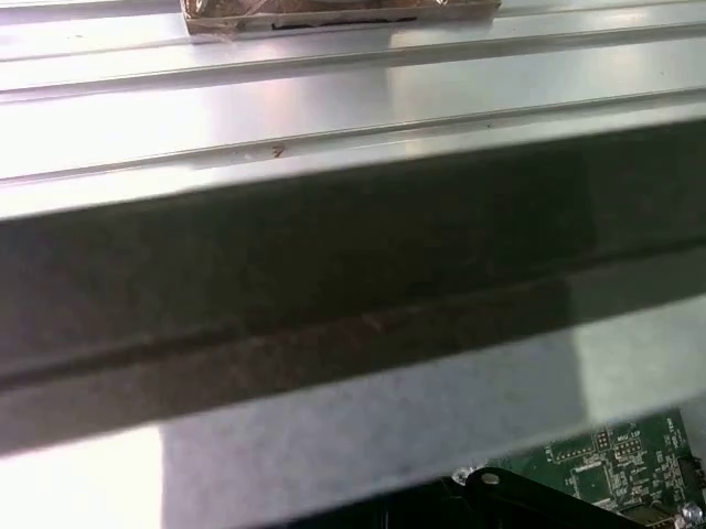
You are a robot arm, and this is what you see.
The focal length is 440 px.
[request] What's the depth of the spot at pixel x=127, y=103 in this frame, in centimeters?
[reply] about 18.8 centimeters
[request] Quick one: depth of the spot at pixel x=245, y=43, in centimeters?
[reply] about 20.4 centimeters
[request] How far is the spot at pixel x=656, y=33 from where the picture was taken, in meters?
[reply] about 0.250 meters
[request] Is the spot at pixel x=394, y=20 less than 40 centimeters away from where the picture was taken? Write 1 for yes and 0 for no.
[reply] 1
